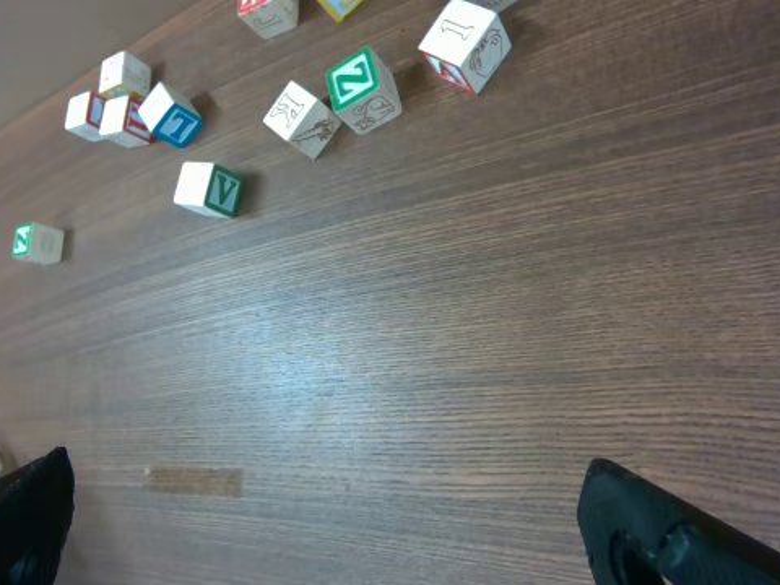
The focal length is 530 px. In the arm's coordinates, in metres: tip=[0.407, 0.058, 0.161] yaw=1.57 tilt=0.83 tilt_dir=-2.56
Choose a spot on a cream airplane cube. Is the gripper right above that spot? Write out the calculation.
Cream airplane cube: pixel (301, 119)
Spot straight below the gripper: (521, 445)
Offset right in the picture: about -0.104 m
Offset up in the picture: about 0.180 m
Picture right, in the arm's axes = (cos(yaw), sin(yaw)) = (cos(1.57), sin(1.57)) = (0.001, 1.000)
Picture up, in the arm's axes = (-sin(yaw), cos(yaw)) = (-1.000, 0.001)
Move = offset right * picture right + offset up * picture up = -0.104 * (0.001, 1.000) + 0.180 * (-1.000, 0.001) = (-0.180, -0.104) m
Goal = tip + move = (0.407, 0.058) + (-0.180, -0.104) = (0.227, -0.046) m
Length of the move = sqrt((-0.180)^2 + (-0.104)^2) = 0.208 m
Lined up (within 0.02 m)? 0.208 >= 0.02, so no
